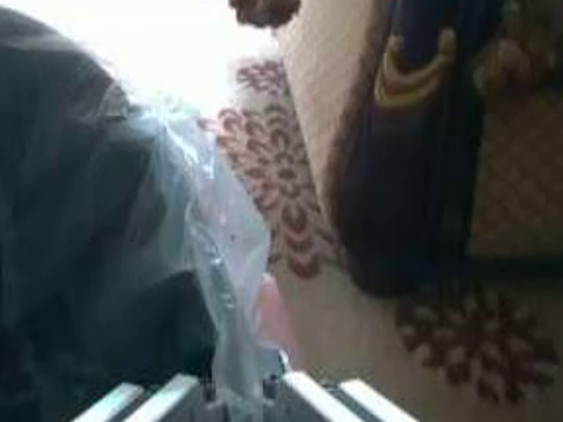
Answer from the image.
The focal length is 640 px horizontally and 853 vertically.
Question: What's the additional depth of the surface at [257, 87] compared with the surface at [450, 209]?
Answer: The gap is 65.1 centimetres.

Question: What's the additional depth of the surface at [414, 393] compared with the surface at [24, 181]?
Answer: The gap is 64.5 centimetres.

Question: Quick one: depth of the surface at [405, 244]?
Answer: Estimated at 97.5 centimetres.

Question: Depth to the surface at [369, 34], please.
Answer: 89.5 centimetres.

